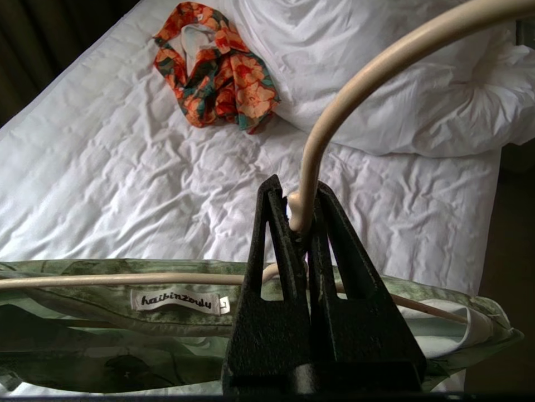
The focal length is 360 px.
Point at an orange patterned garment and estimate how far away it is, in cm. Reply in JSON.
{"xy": [226, 91], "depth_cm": 86.9}
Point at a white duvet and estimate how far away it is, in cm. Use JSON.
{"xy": [97, 180], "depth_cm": 81.2}
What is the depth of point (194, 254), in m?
0.755
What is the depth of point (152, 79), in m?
0.966
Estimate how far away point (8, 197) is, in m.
0.766
